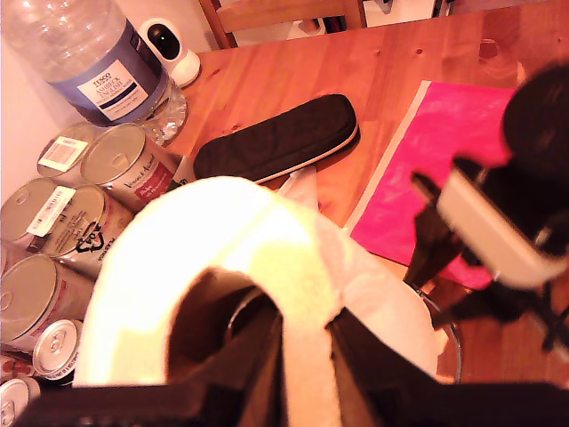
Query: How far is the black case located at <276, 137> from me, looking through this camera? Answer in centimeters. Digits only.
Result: 54.7
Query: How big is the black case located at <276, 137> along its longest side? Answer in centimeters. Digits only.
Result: 23.4
